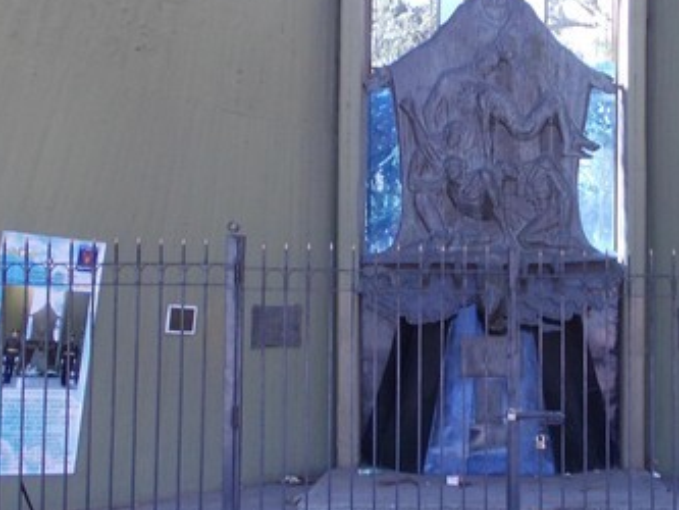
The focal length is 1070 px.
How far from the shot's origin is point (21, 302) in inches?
374

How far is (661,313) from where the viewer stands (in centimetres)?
1181

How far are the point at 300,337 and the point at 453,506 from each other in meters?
3.03

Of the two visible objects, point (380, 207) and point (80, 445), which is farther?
point (380, 207)

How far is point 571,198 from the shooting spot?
39.0ft

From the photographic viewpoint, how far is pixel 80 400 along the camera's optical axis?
391 inches

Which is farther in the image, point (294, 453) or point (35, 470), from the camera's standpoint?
point (294, 453)

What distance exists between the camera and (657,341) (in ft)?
38.8

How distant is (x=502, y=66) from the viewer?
39.5 feet

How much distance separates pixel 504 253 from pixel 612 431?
2.45 metres

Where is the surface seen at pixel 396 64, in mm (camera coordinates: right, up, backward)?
(669, 2206, -12408)

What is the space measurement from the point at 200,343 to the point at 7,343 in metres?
2.05

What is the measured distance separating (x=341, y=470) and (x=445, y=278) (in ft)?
7.97

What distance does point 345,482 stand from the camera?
1091 cm

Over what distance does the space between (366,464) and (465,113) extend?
4.14 m

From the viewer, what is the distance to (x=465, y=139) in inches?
472

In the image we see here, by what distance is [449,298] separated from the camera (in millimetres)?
11928

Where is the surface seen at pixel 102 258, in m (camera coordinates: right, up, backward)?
(-2.16, -0.03, -10.26)

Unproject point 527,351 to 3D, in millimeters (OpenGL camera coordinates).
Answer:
(2115, -1095, -11887)

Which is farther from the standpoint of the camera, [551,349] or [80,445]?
[551,349]

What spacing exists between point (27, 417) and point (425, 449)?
4.36 metres
